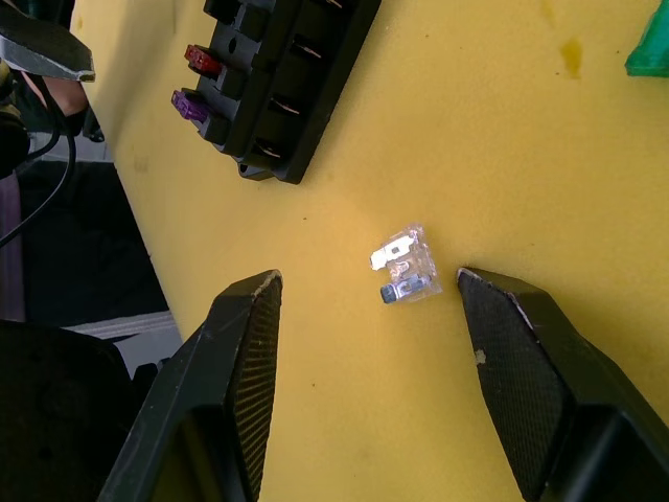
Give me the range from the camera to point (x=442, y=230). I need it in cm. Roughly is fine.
Point (x=442, y=230) sits about 10 centimetres away.
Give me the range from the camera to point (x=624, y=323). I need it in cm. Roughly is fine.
Point (x=624, y=323) sits about 7 centimetres away.
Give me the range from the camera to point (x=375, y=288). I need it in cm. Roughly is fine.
Point (x=375, y=288) sits about 12 centimetres away.
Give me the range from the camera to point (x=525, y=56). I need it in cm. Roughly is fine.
Point (x=525, y=56) sits about 9 centimetres away.
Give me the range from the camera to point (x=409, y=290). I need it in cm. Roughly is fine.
Point (x=409, y=290) sits about 10 centimetres away.
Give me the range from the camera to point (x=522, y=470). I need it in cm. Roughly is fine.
Point (x=522, y=470) sits about 7 centimetres away.
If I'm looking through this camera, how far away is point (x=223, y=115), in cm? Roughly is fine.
About 13 centimetres from the camera.
